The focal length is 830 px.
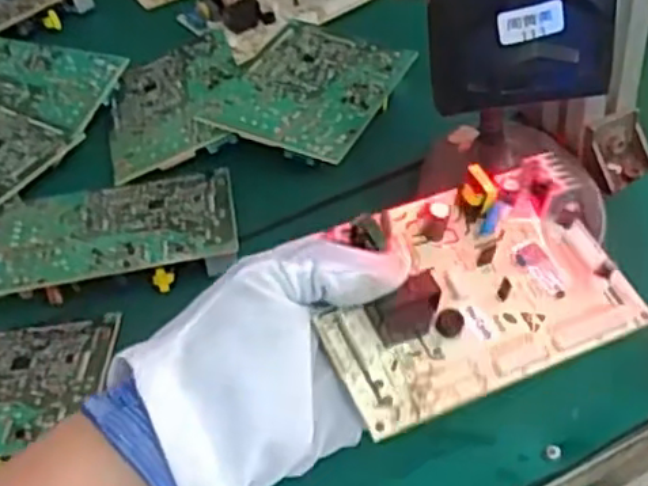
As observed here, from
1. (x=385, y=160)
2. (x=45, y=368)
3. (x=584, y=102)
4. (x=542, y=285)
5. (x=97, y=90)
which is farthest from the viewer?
(x=97, y=90)

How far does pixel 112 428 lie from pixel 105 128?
0.33 metres

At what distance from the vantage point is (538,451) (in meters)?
0.38

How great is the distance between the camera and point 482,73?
329 mm

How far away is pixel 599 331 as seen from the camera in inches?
13.85

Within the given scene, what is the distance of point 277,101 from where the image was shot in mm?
543

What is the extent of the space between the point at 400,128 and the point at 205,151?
12.9 centimetres

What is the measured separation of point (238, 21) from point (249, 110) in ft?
0.56

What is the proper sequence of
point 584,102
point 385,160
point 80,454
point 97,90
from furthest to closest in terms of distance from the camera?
point 97,90 → point 385,160 → point 584,102 → point 80,454

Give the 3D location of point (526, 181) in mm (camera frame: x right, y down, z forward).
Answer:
(96, -29, 390)

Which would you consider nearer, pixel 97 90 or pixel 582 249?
pixel 582 249

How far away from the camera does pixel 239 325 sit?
1.019ft

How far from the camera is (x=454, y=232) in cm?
38.3

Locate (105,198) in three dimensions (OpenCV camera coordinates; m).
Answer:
(-0.134, -0.027, 0.525)

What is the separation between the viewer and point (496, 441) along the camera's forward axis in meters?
0.38

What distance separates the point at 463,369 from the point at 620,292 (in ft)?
0.28

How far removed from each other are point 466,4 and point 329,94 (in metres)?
0.24

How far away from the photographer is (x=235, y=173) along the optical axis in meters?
0.53

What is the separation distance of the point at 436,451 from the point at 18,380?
0.693 feet

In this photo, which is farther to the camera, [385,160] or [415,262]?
[385,160]

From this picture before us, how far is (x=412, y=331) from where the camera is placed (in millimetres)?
346

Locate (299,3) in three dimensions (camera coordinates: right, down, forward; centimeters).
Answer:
(-1.9, -19.6, 69.0)

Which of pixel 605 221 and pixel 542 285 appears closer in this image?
pixel 542 285
